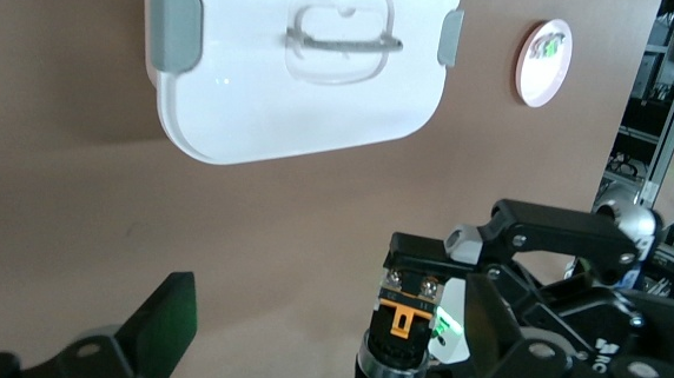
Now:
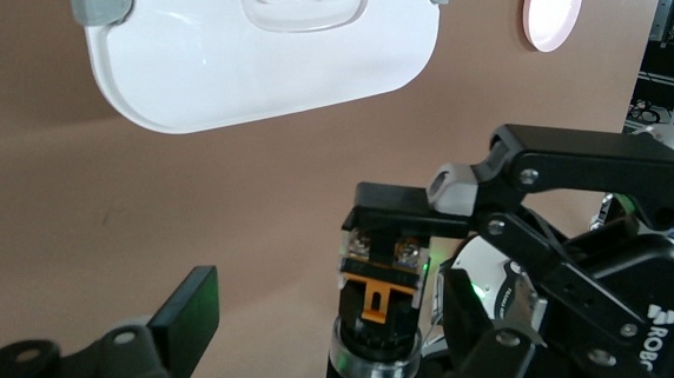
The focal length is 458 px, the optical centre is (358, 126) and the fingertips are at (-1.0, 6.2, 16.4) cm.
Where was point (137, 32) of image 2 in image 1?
[200, 79]
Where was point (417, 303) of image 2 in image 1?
[432, 325]
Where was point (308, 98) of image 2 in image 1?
[329, 140]
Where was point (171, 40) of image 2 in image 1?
[225, 87]
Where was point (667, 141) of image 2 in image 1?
[622, 217]
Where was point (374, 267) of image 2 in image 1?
[403, 296]
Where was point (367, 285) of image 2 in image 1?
[396, 309]
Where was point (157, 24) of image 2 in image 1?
[216, 73]
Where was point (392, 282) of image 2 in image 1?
[416, 308]
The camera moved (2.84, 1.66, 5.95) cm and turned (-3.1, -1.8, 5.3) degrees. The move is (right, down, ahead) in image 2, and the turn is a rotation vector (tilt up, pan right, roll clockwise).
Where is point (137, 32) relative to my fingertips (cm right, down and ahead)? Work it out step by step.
In image 1: (200, 79)
Lens distortion: small
Corrected for the turn = (200, 79) rotated by (3.1, 1.8, -5.3) degrees = (210, 69)
Parallax in x = 210 - 137 = 73 px
Pixels from centre = 210 - 358 = -148 px
Depth = (focal length × move right - pixels from centre × move ahead) / parallax = (458 × 2.84 - (-148) × 5.95) / 73 = (1300.72 - (-880.6)) / 73 = 2181.32 / 73 = 29.9 cm
Right of the camera ≈ -14.6 cm
Down from the camera ≈ -6.2 cm
From the fingertips = (right, down, depth) - fingertips = (-14.6, -6.2, 29.9) - (-1.0, 6.2, 16.4) = (-13.6, -12.4, 13.5) cm
Would the fingertips close on that exact spot? no
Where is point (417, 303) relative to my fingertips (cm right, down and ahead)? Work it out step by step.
In image 1: (432, 325)
Lens distortion: small
Corrected for the turn = (432, 325) rotated by (3.1, 1.8, -5.3) degrees = (462, 289)
Parallax in x = 462 - 417 = 45 px
Pixels from centre = 462 - 358 = 104 px
Depth = (focal length × move right - pixels from centre × move ahead) / parallax = (458 × 2.84 - 104 × 5.95) / 45 = (1300.72 - 618.8) / 45 = 681.92 / 45 = 15.2 cm
Right of the camera = (x - centre x) × depth / focal length = (417 - 358) × 15.2 / 458 = 2.0 cm
Down from the camera = (y - centre y) × depth / focal length = (303 - 126) × 15.2 / 458 = 5.9 cm
From the fingertips = (right, down, depth) - fingertips = (2.0, 5.9, 15.2) - (-1.0, 6.2, 16.4) = (3.0, -0.3, -1.2) cm
Would the fingertips close on that exact spot? maybe
